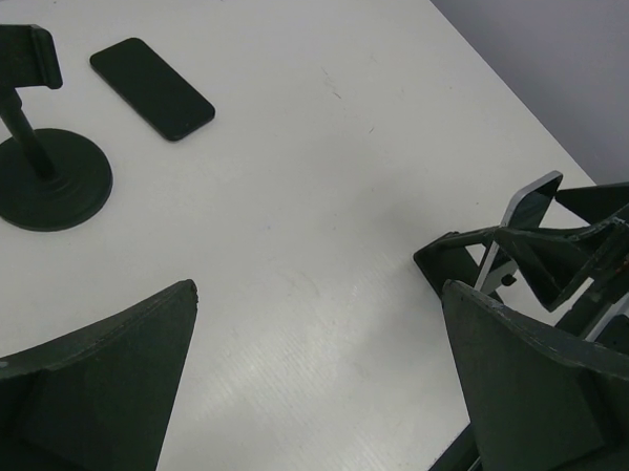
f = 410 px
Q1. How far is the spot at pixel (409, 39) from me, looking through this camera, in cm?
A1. ~65.0cm

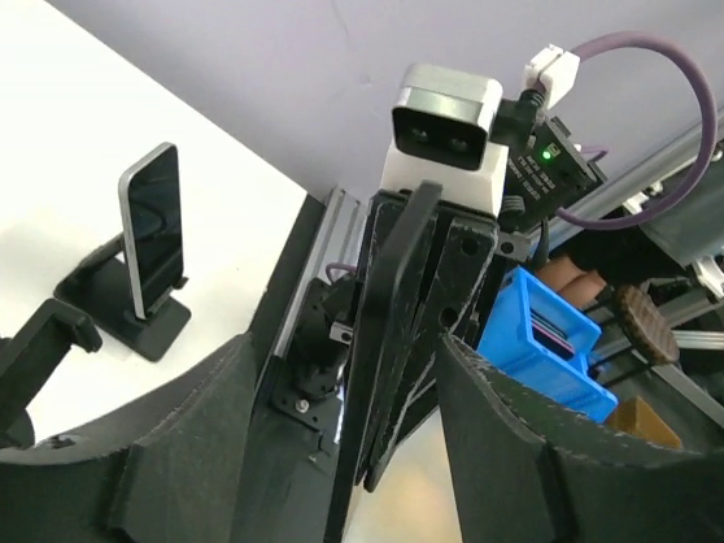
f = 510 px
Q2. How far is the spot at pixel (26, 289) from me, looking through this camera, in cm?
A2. ~43.6cm

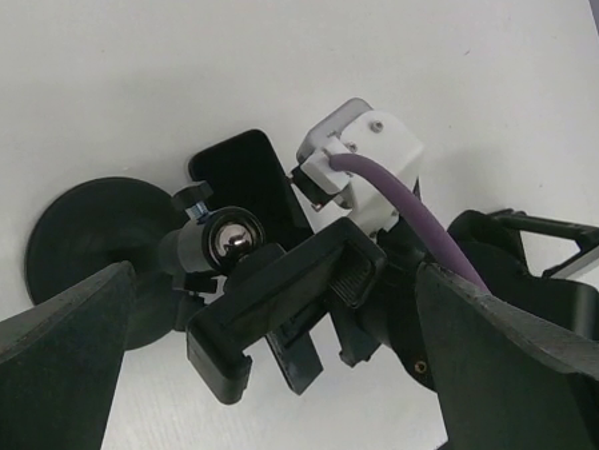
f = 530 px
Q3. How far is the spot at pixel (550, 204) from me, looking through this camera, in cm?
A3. ~60.3cm

